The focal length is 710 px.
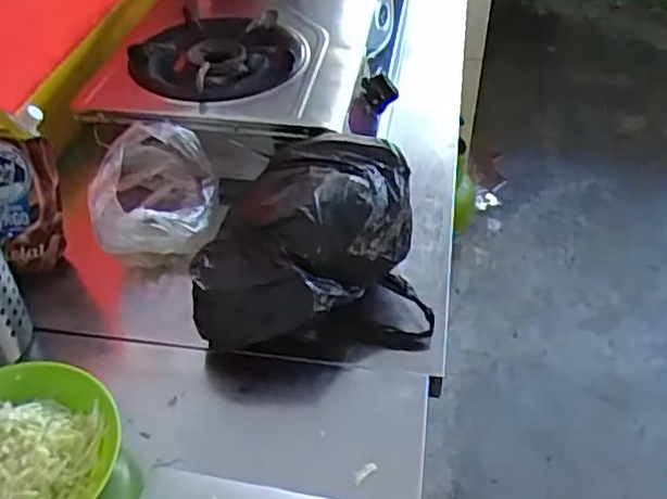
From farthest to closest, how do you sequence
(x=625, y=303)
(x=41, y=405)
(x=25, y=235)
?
(x=625, y=303), (x=25, y=235), (x=41, y=405)

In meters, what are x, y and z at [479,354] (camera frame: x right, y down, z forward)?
(0.335, 0.241, 1.626)

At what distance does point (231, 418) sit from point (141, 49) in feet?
1.559

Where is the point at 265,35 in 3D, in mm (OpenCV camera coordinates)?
(-86, -271, 894)

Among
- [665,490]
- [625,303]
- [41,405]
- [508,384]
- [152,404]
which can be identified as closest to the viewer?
[41,405]

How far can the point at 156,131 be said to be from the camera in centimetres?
76.4

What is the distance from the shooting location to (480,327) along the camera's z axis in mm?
1671

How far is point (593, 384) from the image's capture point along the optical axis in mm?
1547

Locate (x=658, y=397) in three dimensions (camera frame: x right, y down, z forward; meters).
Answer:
(0.698, 0.318, 1.519)

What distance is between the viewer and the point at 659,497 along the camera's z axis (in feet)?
4.508

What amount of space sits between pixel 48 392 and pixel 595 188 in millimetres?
1776

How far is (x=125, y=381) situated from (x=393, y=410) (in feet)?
0.817

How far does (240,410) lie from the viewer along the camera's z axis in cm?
64.2

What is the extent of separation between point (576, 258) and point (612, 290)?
125 millimetres

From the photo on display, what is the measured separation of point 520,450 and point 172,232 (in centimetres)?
102.8

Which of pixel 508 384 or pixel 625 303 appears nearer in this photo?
pixel 508 384

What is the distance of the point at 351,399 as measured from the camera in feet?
2.139

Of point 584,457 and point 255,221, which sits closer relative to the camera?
point 255,221

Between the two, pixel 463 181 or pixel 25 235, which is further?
pixel 463 181

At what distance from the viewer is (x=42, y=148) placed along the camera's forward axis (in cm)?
68.9

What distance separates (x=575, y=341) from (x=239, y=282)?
120.3cm

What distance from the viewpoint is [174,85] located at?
83.5cm

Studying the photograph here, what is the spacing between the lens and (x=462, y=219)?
183.7 cm
